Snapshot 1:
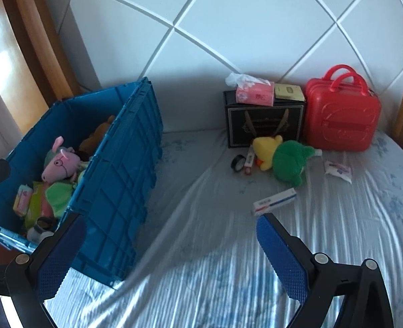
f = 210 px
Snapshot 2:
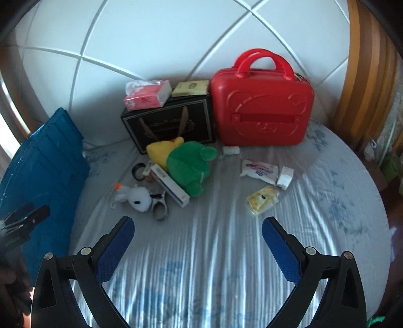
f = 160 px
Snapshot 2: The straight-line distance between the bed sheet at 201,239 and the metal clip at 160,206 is 5.7 inches.
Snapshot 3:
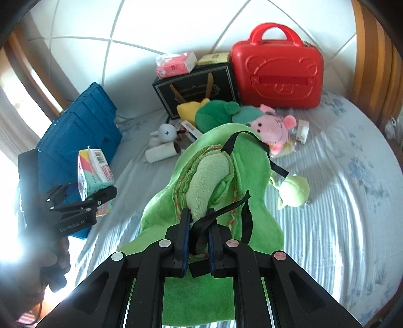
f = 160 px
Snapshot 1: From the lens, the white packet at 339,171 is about 22.4 inches away.
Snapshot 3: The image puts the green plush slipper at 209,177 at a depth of 4.9 inches.
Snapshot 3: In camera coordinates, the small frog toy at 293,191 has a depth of 10.5 inches.
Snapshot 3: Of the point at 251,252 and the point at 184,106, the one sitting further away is the point at 184,106.
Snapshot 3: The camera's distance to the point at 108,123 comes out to 20.6 inches.
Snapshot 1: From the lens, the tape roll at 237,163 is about 25.4 inches away.
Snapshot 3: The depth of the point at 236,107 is 14.9 inches.
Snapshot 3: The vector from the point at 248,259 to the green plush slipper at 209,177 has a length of 2.9 inches.
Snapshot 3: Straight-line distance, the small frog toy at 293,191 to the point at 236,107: 10.0 inches.
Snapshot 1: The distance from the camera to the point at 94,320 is 14.2 inches.
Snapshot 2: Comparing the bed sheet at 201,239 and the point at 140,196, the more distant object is the point at 140,196.
